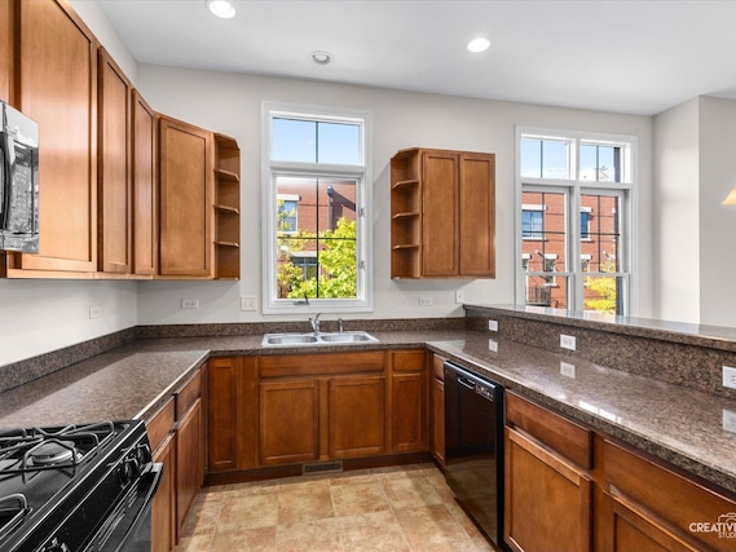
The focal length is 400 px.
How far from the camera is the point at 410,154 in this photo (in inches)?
132

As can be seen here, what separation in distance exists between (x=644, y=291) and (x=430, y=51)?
3197 millimetres

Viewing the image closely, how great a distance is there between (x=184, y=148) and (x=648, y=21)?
3.21 meters

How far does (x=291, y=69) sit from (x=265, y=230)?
4.25ft

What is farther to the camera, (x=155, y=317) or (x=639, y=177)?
(x=639, y=177)

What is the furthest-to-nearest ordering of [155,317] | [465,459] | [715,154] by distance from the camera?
[715,154] > [155,317] > [465,459]

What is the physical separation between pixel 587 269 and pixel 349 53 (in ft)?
10.0

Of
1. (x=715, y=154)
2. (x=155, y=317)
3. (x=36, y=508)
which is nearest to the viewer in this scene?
(x=36, y=508)

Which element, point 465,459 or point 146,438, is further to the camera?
point 465,459

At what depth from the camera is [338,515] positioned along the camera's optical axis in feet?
7.61

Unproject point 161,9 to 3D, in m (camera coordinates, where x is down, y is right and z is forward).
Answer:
(-1.66, -1.29, 2.52)

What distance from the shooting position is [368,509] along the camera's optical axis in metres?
2.37

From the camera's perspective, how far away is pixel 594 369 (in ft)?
6.36

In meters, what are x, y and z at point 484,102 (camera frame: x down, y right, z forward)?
(-1.63, 1.09, 3.76)

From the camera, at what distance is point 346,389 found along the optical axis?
276 cm

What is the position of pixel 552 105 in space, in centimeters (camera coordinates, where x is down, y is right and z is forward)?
(-167, 181, 389)

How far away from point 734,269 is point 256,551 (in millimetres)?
4569

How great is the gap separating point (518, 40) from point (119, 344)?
3.49m

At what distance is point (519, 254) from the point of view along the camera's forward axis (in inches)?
150

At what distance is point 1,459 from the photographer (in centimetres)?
102

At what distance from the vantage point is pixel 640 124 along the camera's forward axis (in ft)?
13.5

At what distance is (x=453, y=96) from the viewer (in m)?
3.67

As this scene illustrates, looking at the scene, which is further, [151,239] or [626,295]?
[626,295]
